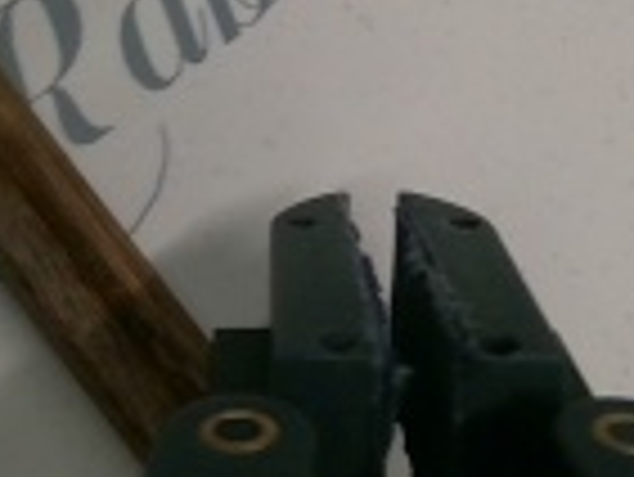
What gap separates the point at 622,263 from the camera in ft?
0.43

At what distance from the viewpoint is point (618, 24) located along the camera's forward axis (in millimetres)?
143

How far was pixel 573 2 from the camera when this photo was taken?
0.468ft

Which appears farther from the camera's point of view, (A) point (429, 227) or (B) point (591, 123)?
(B) point (591, 123)

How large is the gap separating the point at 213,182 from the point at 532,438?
0.06m

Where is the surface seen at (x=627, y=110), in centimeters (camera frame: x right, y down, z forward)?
(4.4, -1.8, 13.9)

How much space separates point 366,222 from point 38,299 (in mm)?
42

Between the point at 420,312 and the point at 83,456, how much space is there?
1.76 inches

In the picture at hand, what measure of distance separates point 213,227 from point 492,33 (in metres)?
0.05

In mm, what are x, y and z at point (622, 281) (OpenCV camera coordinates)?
(40, 6, 131)

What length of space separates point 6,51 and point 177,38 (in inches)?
0.85

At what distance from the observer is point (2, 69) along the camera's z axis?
0.12 meters

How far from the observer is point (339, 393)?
7.5 centimetres

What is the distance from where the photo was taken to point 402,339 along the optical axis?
92 mm

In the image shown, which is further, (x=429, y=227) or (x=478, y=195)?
(x=478, y=195)

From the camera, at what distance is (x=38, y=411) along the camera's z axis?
0.11m

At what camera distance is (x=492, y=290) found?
0.08 metres

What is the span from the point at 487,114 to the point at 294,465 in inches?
3.12

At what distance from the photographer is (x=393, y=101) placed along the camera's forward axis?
131mm

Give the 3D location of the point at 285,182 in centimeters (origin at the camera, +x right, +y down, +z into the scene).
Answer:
(-0.4, -0.7, 12.4)
